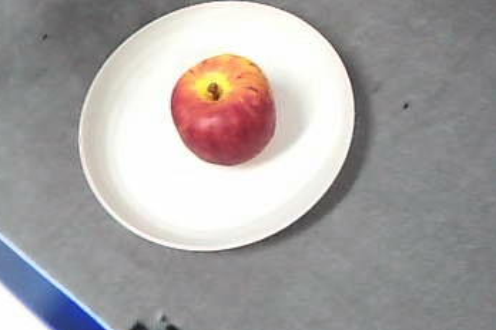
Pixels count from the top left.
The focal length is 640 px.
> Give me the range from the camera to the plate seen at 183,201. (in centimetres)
I'd estimate 47.1 cm.
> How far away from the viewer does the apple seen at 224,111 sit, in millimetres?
Depth: 419 mm.
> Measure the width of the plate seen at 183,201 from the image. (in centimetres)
20.0 cm or so.
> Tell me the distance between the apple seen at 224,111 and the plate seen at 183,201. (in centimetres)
About 8.2 cm, straight-line.
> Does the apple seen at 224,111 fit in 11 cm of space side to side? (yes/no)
Yes.
